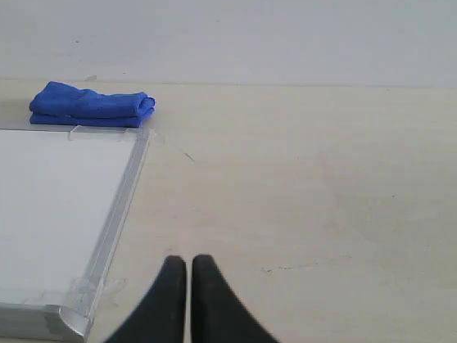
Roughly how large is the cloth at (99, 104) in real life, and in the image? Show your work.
True size ~ 16.4 cm
Edge pixels: (29, 102), (155, 107)
Size in pixels = sqrt((155 - 29)**2 + (107 - 102)**2) = 126 px
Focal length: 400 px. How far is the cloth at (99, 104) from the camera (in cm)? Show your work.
Depth = focal length * true size / size in pixels = 400 * 16.4 / 126 = 52.1 cm
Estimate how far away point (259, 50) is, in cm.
62.3
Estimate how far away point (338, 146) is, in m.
0.503
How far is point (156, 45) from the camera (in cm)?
63.3
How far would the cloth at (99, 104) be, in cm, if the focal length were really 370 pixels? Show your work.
Depth = focal length * true size / size in pixels = 370 * 16.4 / 126 = 48.2 cm
